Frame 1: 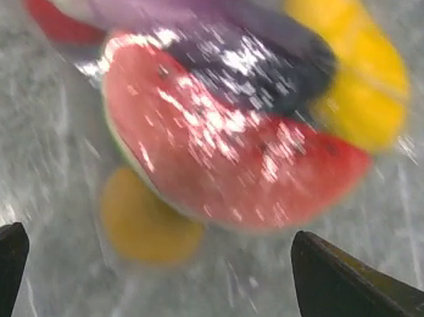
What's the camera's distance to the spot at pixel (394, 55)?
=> 287 mm
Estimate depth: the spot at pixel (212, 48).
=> 233 mm
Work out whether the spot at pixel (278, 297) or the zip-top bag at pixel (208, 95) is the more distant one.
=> the spot at pixel (278, 297)
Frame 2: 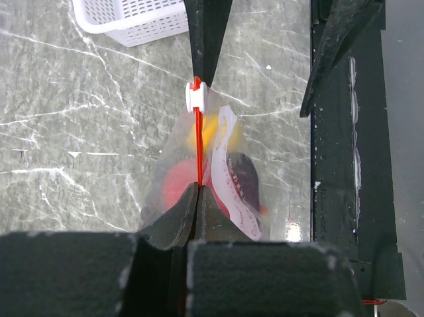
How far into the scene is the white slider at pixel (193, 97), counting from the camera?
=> 131 mm
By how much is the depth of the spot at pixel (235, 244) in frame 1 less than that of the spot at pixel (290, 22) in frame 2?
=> 139 mm
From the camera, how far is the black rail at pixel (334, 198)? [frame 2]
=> 410 mm
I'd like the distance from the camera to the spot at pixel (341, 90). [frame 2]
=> 440 mm
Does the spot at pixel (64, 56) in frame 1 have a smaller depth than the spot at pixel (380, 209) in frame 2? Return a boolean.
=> true
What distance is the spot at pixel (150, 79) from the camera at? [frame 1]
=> 225 mm
